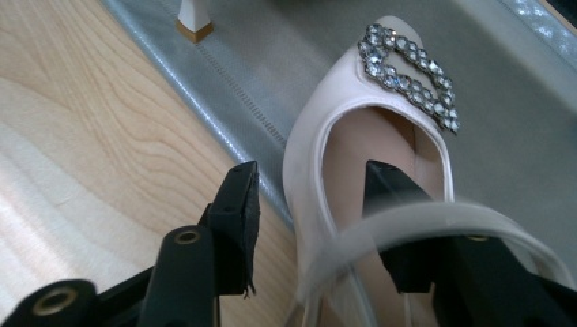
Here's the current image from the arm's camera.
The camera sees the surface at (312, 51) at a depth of 7.3 in.
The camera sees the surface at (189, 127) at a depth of 6.2 in.
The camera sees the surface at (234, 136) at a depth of 6.1 in.
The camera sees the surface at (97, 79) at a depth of 6.1 in.
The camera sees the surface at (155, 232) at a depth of 5.4 in.
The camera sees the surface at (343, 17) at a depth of 7.9 in.
